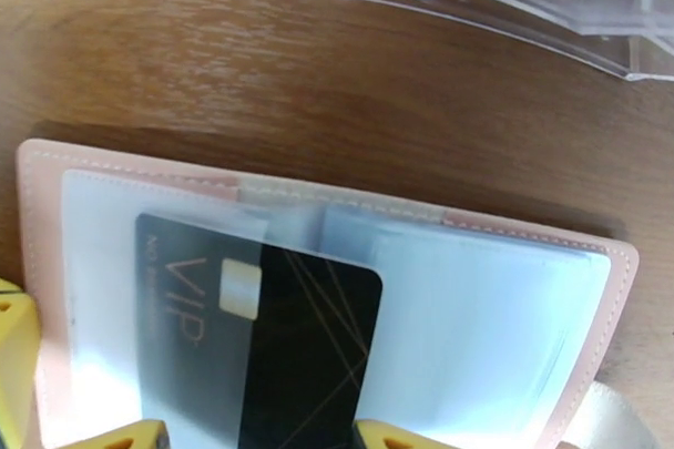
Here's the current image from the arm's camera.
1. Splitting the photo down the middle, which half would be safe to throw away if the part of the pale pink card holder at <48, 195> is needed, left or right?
right
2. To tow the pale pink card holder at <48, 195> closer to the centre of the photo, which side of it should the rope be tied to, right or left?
right
